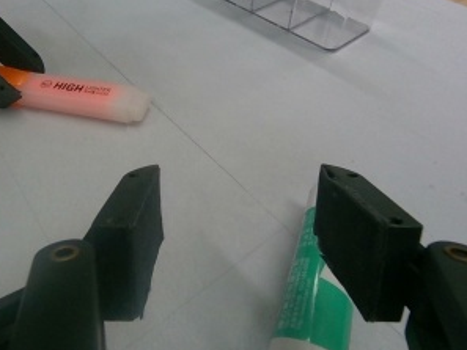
The camera is separated from the orange-capped highlighter by 205 mm.
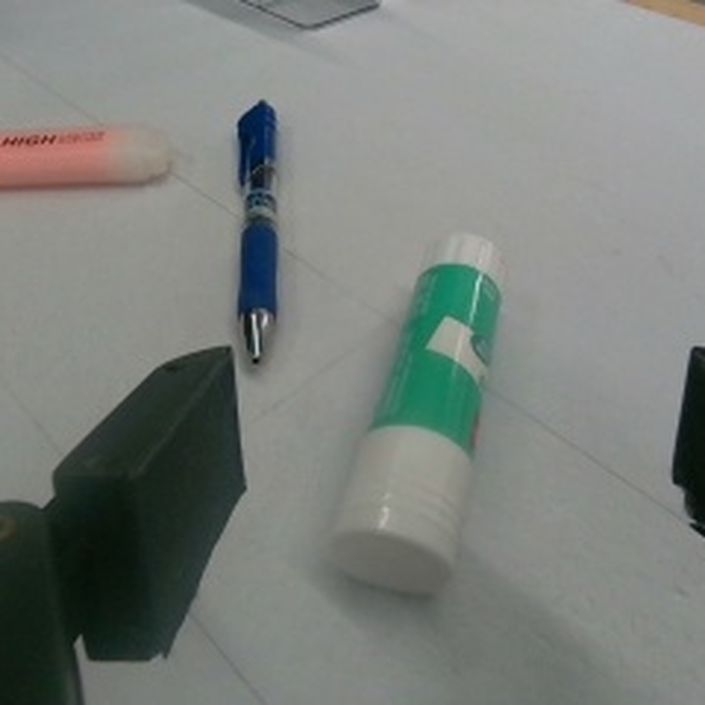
The camera is separated from the green glue stick by 123 mm.
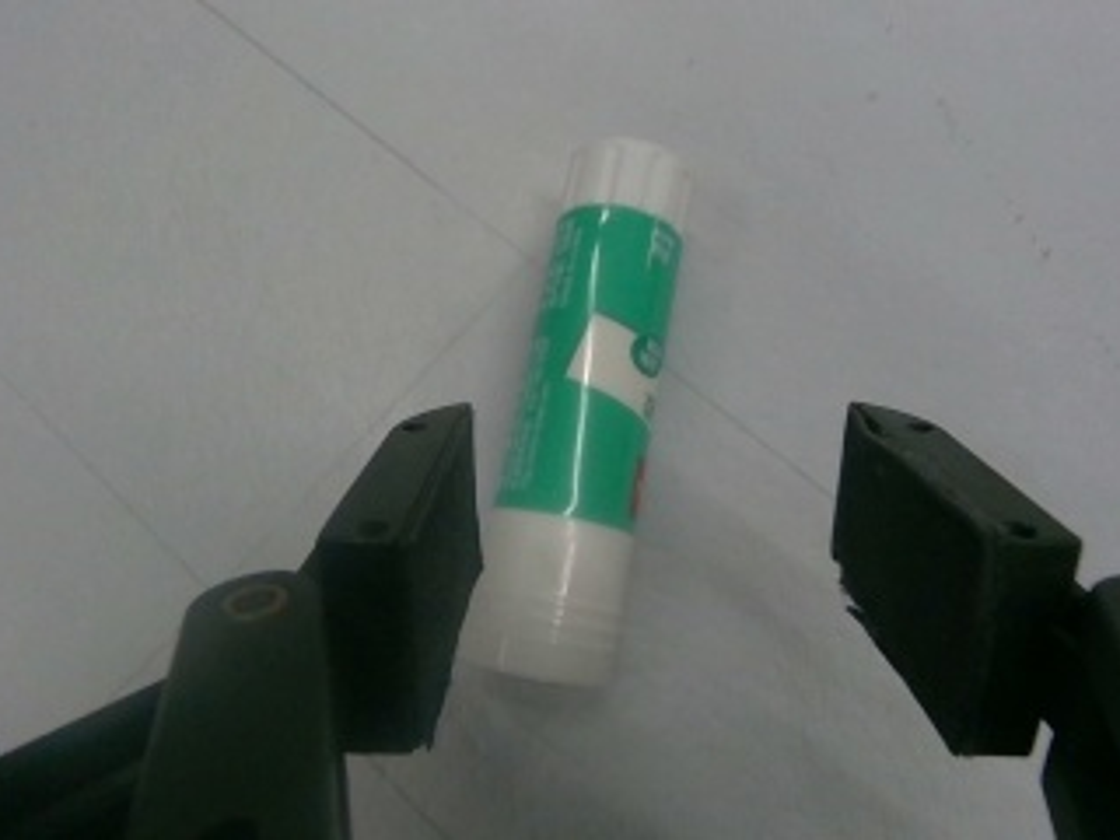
The camera is separated from the glue stick by 118 mm.
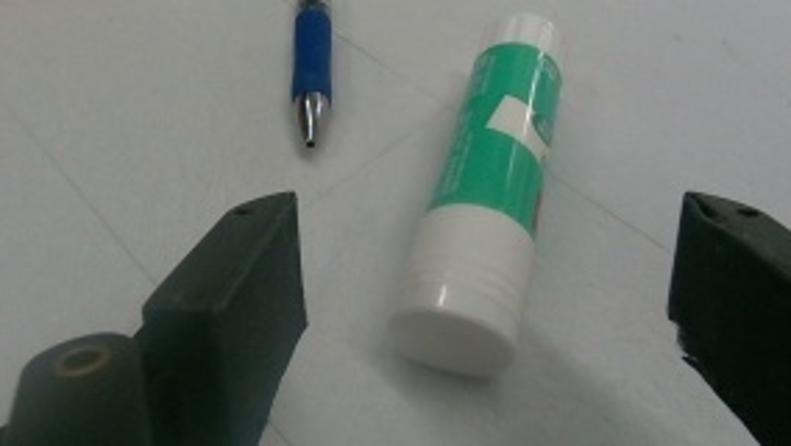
The camera is separated from the glue stick at (466,282) by 113 mm.
